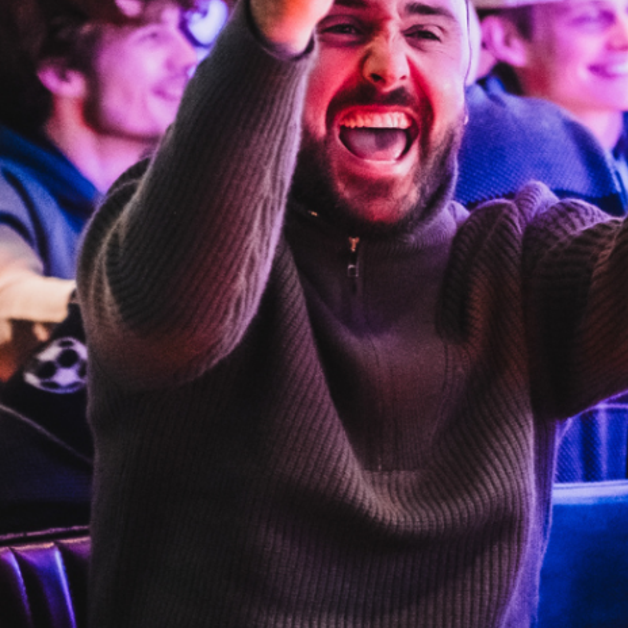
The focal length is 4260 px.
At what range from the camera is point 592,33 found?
7680 millimetres

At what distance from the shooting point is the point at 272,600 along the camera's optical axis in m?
3.21

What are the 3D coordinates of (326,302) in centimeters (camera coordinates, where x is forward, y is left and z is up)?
(344, -1, 1)

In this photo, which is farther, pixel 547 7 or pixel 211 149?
pixel 547 7

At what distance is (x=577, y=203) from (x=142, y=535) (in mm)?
557

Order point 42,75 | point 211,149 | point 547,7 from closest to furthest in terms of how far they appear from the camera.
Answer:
1. point 211,149
2. point 42,75
3. point 547,7

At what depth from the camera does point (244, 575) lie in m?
3.22

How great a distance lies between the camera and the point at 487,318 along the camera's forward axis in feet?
11.3

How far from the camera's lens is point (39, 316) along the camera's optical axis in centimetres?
593

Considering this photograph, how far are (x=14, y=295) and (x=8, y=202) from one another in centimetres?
27

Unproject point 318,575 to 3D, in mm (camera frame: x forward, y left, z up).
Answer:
(3237, -4, -199)

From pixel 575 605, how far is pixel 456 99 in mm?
731

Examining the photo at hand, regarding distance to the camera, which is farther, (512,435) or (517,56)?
(517,56)

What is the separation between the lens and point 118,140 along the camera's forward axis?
6472mm

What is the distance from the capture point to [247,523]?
3236 millimetres

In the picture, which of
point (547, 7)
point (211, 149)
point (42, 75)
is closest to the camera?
point (211, 149)

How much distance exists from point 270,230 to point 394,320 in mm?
386

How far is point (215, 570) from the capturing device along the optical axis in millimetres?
3237

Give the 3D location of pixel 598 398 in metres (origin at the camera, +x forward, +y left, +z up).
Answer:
(3.45, -0.23, -0.07)

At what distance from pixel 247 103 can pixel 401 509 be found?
44 centimetres

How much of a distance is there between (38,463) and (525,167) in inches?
25.3

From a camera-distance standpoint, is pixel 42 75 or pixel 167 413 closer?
pixel 167 413

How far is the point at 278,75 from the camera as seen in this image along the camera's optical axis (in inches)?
117
